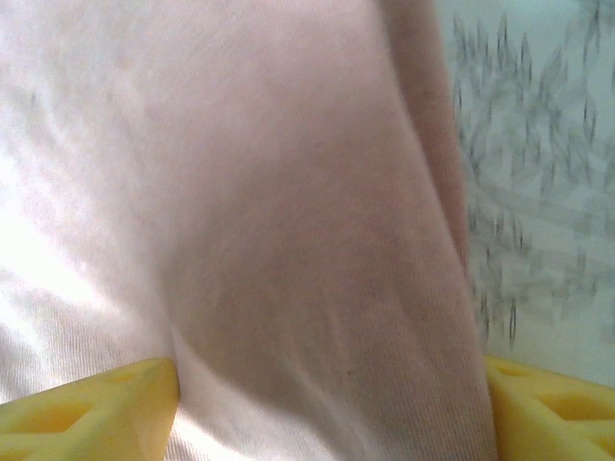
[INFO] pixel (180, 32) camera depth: 100 millimetres
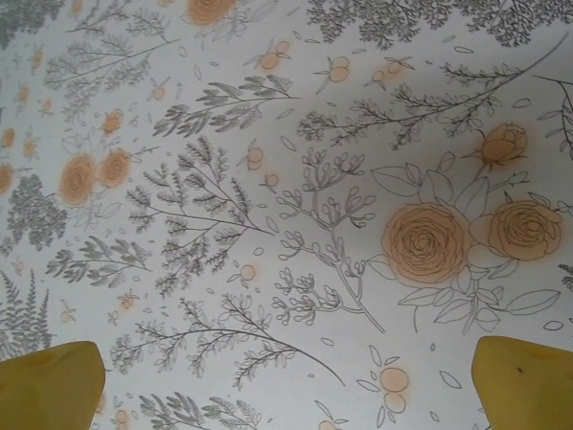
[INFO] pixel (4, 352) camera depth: 299 millimetres
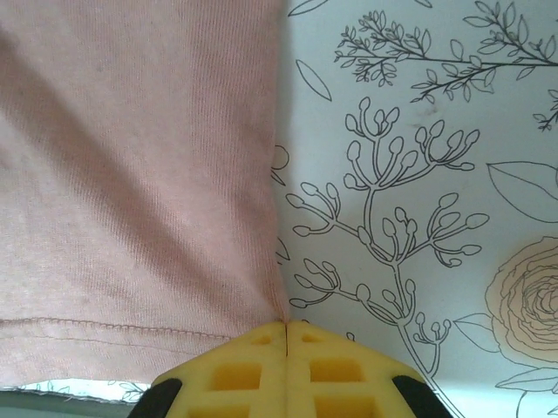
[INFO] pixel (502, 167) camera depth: 89 millimetres
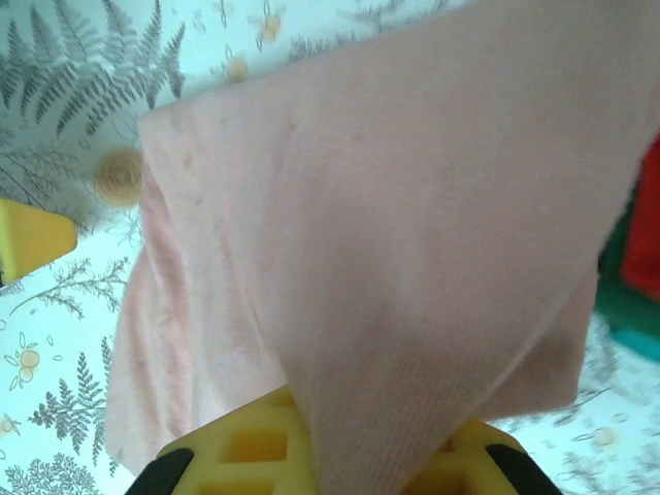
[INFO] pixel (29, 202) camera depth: 261 millimetres
